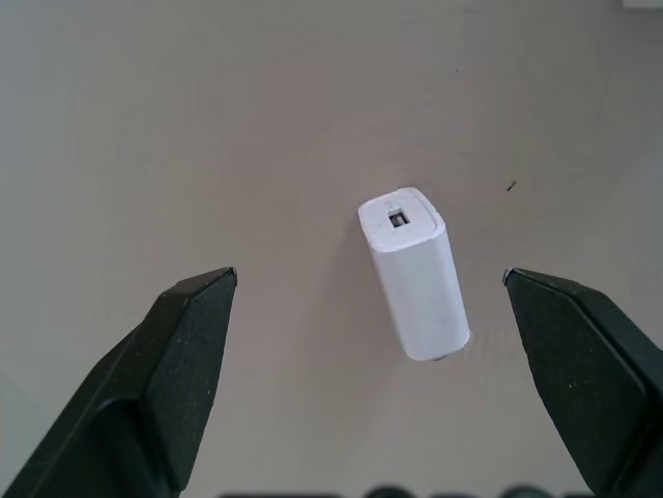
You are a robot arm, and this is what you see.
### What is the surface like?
A plain, smooth greyish-beige surface

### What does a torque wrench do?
It tightens a bolt or nut to a set torque.

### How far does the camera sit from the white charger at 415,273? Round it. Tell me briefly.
12 centimetres, roughly.

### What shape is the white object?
A rounded rectangular block

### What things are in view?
A white block with a small port, and black gripper fingers

